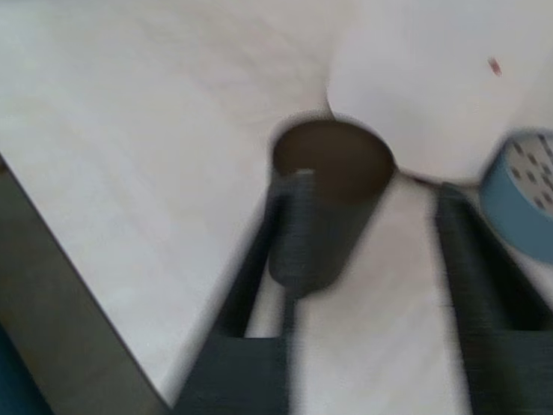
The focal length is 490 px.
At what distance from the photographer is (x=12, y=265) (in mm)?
1258

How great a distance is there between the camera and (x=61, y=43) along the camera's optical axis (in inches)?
21.44

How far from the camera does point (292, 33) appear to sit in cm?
60.9

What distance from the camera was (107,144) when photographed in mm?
455

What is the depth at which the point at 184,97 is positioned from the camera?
0.51 meters

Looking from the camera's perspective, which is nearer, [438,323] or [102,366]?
[438,323]

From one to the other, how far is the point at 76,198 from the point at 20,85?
16.4cm

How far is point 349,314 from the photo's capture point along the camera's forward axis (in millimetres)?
364

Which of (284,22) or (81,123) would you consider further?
(284,22)

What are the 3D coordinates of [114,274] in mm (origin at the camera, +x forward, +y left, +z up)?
(365, 117, -49)

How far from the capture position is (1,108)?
0.47 meters

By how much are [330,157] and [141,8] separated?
40.6 centimetres

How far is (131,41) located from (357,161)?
35.7 centimetres

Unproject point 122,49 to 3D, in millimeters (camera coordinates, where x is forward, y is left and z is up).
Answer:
(550, 167, 174)

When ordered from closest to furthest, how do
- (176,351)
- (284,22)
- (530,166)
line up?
1. (176,351)
2. (530,166)
3. (284,22)

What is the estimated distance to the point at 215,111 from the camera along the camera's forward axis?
1.630 feet

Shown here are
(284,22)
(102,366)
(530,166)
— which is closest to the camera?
(530,166)

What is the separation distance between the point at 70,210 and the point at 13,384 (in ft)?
1.13

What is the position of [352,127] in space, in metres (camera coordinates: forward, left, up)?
(0.323, -0.051, 0.054)

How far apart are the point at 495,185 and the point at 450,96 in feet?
0.32

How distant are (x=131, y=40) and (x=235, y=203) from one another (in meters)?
0.26

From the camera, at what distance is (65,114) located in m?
0.47

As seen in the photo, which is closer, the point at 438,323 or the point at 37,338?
the point at 438,323
